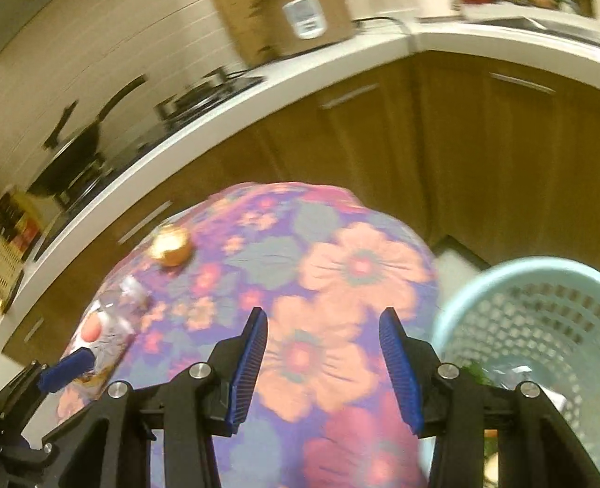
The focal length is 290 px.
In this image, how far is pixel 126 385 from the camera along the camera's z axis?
67 millimetres

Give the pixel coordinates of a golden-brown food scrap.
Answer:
(170, 247)

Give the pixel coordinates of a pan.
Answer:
[79,149]

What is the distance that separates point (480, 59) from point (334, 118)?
35.6 cm

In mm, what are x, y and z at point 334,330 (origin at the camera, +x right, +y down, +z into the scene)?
(27, 69, 222)

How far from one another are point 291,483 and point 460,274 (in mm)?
935

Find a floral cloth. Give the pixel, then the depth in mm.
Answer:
(327, 317), 232 mm

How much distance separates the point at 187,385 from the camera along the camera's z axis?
71 millimetres

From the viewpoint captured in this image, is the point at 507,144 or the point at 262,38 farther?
the point at 262,38

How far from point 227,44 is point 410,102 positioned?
0.71m

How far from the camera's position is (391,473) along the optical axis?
0.13 metres

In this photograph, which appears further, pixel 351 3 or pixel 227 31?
pixel 351 3

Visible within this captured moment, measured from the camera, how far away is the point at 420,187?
0.78 meters

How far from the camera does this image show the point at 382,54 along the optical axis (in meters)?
0.52

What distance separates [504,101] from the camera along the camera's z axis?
1.442 feet

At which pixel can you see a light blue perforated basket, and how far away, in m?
[551,355], 0.266 m

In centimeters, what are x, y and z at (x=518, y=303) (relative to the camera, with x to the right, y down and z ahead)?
(25.1, 7.0, 25.9)

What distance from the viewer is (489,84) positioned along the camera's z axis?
0.45 meters

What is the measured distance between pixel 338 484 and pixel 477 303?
0.21 meters

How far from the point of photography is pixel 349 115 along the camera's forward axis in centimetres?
58.6

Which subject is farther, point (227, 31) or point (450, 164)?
point (227, 31)
